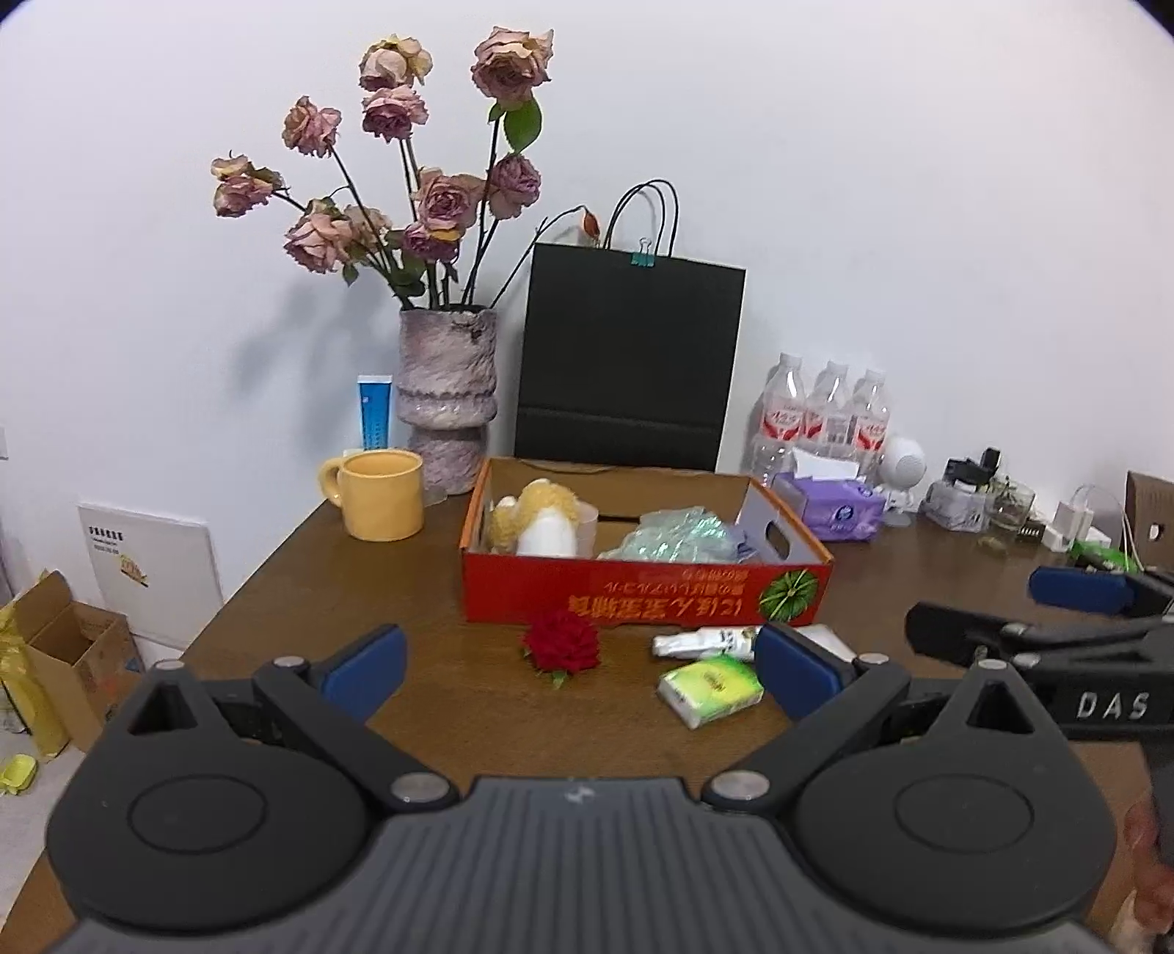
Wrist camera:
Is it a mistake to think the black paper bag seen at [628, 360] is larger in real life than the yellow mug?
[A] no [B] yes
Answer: A
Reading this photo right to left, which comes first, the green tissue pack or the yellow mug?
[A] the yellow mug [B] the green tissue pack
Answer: B
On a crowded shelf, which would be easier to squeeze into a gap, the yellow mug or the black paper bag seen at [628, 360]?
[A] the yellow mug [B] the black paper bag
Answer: A
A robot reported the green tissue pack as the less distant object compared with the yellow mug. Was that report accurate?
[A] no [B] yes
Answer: B
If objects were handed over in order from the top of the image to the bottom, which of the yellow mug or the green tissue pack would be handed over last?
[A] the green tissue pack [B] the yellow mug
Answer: A
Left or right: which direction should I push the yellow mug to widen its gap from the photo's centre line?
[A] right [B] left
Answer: B
